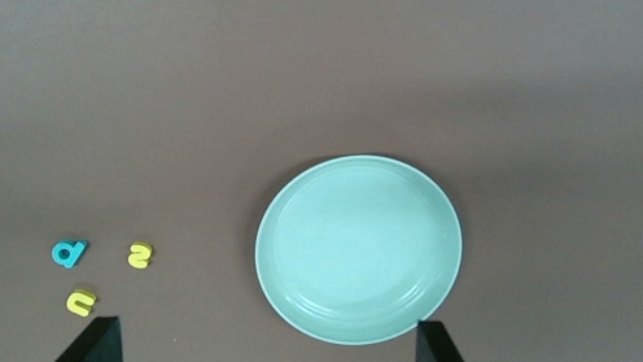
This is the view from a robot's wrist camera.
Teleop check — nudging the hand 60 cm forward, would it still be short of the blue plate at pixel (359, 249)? nope
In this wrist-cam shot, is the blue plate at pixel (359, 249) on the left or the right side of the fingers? right
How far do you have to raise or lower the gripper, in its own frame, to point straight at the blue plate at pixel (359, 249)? down: 7.9 cm
